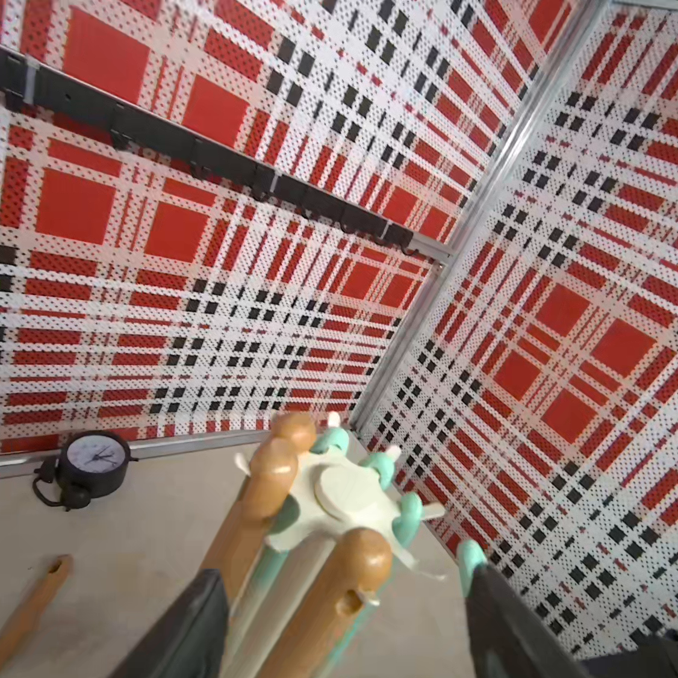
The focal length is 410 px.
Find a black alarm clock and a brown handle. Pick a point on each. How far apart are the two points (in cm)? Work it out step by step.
Black alarm clock: pixel (87, 470), depth ≈ 55.5 cm
Brown handle: pixel (23, 621), depth ≈ 41.2 cm
Difference in the image plane ≈ 10.9 cm
Depth difference = 55.5 − 41.2 = 14.3 cm
Straight-line distance = √(difference in the image plane² + depth difference²) = √(10.9² + 14.3²) = 18.0 cm
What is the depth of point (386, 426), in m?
1.021
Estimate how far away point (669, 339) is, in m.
0.638
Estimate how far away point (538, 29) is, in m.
0.692
